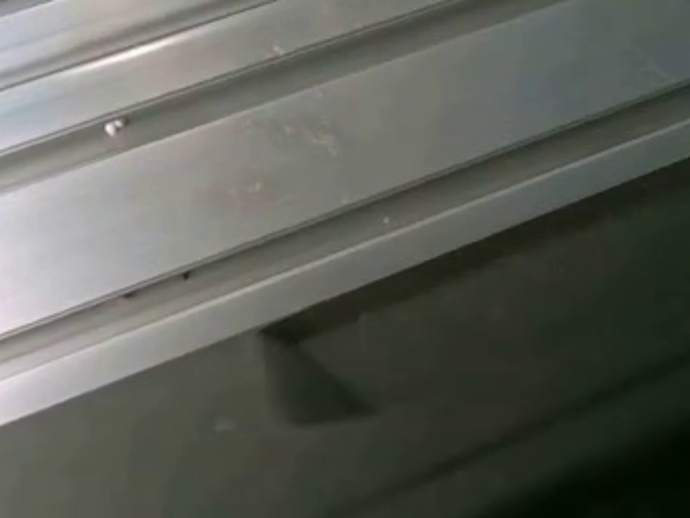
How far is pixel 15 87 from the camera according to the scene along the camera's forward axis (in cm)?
19.3

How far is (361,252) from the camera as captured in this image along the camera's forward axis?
0.21 meters

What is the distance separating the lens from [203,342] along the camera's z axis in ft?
0.68

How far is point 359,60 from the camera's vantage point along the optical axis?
20.7 centimetres

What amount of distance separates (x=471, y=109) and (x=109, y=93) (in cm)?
9.2

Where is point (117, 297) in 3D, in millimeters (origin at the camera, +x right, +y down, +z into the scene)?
(-56, 10, 203)

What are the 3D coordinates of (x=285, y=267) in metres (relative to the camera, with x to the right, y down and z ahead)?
(-0.015, 0.002, 0.212)

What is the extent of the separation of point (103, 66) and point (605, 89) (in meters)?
0.13

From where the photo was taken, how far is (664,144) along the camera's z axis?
224 millimetres

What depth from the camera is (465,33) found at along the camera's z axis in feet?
0.69

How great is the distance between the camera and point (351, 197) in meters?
0.21

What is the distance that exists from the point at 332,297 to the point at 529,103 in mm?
74

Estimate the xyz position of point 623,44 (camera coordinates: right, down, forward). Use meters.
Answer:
(0.076, -0.059, 0.218)

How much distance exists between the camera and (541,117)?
215 millimetres

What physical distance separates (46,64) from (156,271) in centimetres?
5.7

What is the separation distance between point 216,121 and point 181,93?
0.036 feet

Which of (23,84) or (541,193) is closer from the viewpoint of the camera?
(23,84)

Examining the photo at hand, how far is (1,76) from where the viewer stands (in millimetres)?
193

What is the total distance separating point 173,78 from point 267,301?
6.1 cm
